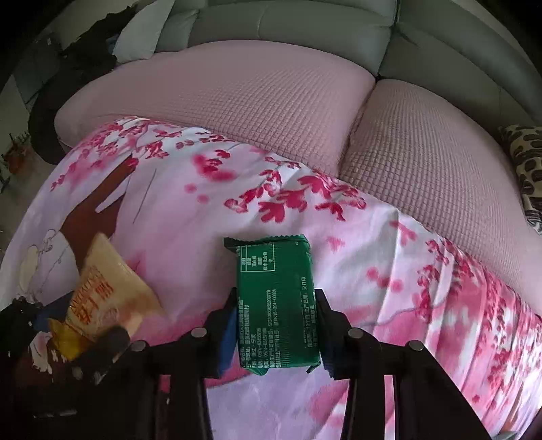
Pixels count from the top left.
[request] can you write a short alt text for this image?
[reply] a green packet between black gripper fingers on a pink and white floral cloth.
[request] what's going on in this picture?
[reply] a black gripper is reaching toward a small green packet on a floral cloth draped over a sofa, with a crinkly tan and yellow item off to the left.
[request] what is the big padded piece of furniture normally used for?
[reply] it's used for sitting or lounging on.
[request] How far is the green pack at pixel (278, 305) from me, looking through this camera?
[reply] 101 mm
[request] For this image, determine the depth of the sofa at pixel (237, 88).
[reply] 260 mm
[request] the depth at the surface at (235, 309)?
[reply] 100 mm
[request] If I'm looking through this camera, how far away is the pink cloth at pixel (373, 257)?
[reply] 133 mm
